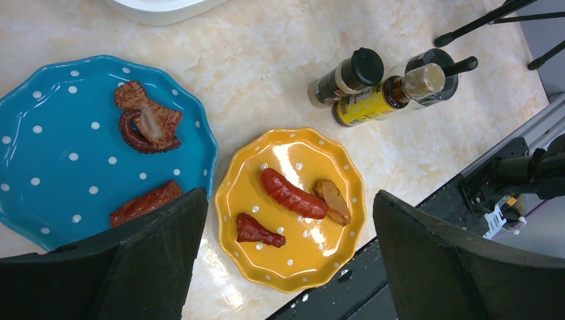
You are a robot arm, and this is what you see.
Sweeping your eyes across from the right edge, would the gold pourer cap at pixel (424, 79) be seen after or before the midpoint?
before

If you covered the half of the photo that does show the gold pourer cap at pixel (424, 79), which half would stay visible, right or left?
left

